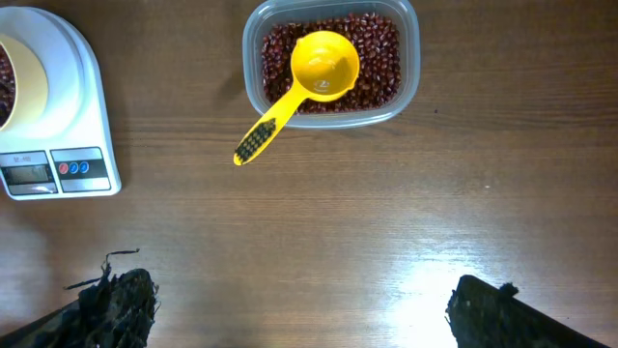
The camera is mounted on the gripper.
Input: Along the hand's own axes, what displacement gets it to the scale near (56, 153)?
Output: Using the gripper's own axes, the move from the fingertips to the scale near (56, 153) is 30.9 cm left, 6.5 cm down and 28.3 cm forward.
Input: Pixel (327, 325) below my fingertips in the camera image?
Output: Yes.
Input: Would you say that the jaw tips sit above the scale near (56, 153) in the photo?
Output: No.
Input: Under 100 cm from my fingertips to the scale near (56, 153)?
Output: yes
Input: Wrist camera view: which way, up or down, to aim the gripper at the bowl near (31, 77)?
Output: Up, in the camera frame.
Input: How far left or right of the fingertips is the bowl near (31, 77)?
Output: 28.7 cm left, approximately.
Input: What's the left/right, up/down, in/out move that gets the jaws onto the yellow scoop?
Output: That's 1.6 cm right, 5.0 cm up and 25.2 cm forward.
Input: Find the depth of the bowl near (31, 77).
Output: Its depth is about 32.2 cm.
